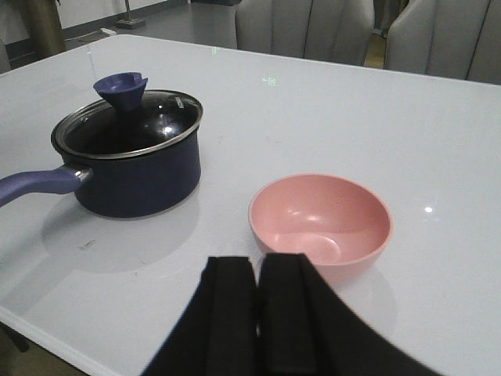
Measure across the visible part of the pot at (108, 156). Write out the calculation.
Real size ~ 15.8 cm
Edge pixels: (96, 212), (109, 76)
Size in the image = sqrt((109 - 96)**2 + (212 - 76)**2) = 137 px
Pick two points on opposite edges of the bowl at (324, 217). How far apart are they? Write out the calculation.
Real size ~ 13.4 cm
Edge pixels: (258, 193), (381, 251)
Size in the image = sqrt((381 - 258)**2 + (251 - 193)**2) = 136 px
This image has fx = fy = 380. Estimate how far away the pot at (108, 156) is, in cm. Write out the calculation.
Distance from the camera = focal length * real size / size in the image = 380 * 15.8 / 137 = 43.8 cm
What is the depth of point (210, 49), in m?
0.999
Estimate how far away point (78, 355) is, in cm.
31.4
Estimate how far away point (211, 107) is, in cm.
71.1
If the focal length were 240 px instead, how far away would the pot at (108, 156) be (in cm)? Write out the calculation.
Distance from the camera = focal length * real size / size in the image = 240 * 15.8 / 137 = 27.7 cm
